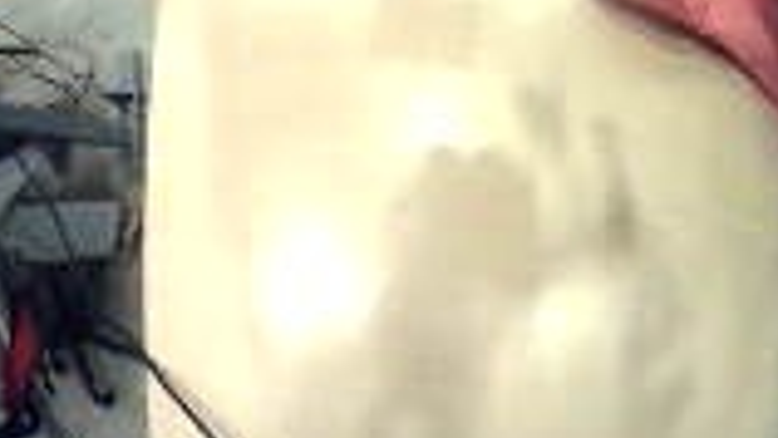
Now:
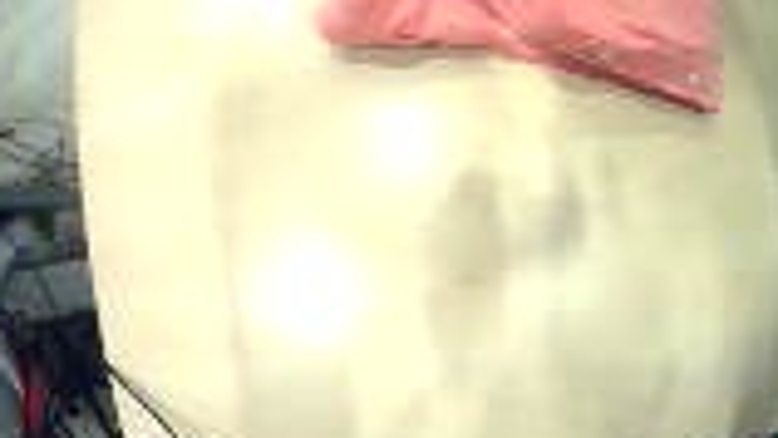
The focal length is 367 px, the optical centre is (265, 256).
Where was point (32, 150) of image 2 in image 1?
[55, 78]
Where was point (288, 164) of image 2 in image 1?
[511, 117]
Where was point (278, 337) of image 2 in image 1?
[440, 359]
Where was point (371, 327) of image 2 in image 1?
[574, 363]
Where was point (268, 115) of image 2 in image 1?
[489, 42]
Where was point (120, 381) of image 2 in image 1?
[161, 376]
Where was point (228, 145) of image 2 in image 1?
[420, 68]
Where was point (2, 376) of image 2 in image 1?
out of view
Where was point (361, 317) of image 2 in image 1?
[566, 349]
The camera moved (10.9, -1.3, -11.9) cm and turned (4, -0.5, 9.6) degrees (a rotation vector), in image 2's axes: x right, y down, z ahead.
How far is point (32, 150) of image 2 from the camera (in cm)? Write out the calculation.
Match in image 1: (55, 78)
Lens distortion: too large to triangulate
Estimated depth ≈ 165.9 cm
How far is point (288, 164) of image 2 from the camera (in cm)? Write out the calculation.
Match in image 1: (511, 117)
Lens distortion: too large to triangulate
Estimated depth ≈ 30.1 cm
